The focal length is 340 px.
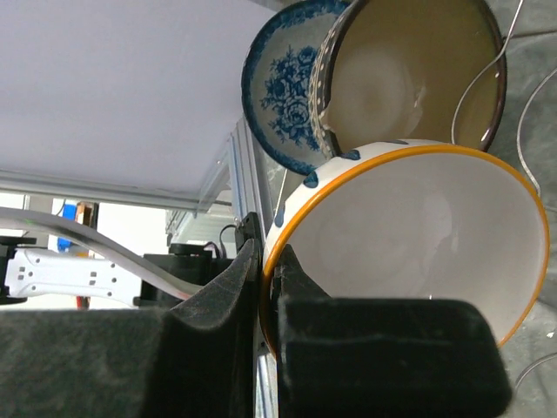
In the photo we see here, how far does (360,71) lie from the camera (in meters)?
0.19

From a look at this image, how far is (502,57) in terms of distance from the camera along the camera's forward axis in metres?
0.18

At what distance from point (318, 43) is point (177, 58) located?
31.0 centimetres

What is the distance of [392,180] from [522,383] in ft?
0.50

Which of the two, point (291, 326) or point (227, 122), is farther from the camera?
point (227, 122)

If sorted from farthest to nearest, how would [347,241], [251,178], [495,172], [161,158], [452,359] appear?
[161,158] → [251,178] → [347,241] → [495,172] → [452,359]

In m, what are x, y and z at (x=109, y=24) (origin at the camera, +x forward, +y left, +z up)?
(0.432, 0.224, 0.232)

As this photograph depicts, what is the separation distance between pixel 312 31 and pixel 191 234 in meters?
0.73

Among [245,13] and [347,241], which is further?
[245,13]

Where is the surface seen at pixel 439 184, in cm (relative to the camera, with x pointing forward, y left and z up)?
(14.9, -6.7, 1.0)

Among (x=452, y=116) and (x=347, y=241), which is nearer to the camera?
(x=347, y=241)

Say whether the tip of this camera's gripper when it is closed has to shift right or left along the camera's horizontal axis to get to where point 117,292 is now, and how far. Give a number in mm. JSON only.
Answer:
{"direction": "left", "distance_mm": 200}

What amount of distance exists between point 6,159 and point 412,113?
70.3cm

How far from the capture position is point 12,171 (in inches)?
24.87

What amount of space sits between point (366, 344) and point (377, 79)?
19.0 cm

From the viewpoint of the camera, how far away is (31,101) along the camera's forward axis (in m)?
0.51

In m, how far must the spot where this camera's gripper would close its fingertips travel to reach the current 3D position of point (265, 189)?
0.37

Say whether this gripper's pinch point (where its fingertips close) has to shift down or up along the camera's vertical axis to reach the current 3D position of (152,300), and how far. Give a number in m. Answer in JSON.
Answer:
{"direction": "down", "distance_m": 0.094}

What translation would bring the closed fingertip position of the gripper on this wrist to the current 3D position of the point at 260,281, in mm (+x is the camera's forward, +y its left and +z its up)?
(-52, 4, -5)

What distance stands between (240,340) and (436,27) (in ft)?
0.64

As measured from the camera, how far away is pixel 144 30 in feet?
1.46

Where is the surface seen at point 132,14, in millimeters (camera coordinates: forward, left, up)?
(425, 191, 241)

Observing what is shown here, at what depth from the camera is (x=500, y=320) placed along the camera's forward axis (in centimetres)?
15.9

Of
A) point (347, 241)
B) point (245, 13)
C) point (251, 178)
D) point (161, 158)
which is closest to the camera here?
point (347, 241)

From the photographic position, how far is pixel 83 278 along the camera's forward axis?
1.378ft

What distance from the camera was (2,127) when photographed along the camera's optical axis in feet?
1.79

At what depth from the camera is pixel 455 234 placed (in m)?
0.16
